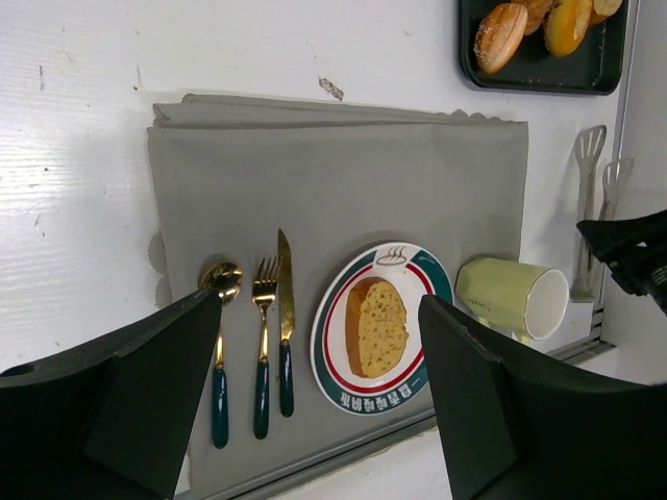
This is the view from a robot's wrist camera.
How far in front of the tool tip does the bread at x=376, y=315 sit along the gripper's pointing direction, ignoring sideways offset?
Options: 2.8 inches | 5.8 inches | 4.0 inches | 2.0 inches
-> 5.8 inches
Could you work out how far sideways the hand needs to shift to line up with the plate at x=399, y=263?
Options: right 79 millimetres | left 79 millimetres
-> right 79 millimetres
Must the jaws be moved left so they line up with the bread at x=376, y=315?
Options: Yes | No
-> No
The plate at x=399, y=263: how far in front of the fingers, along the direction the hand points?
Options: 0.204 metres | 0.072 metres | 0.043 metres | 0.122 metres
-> 0.204 metres
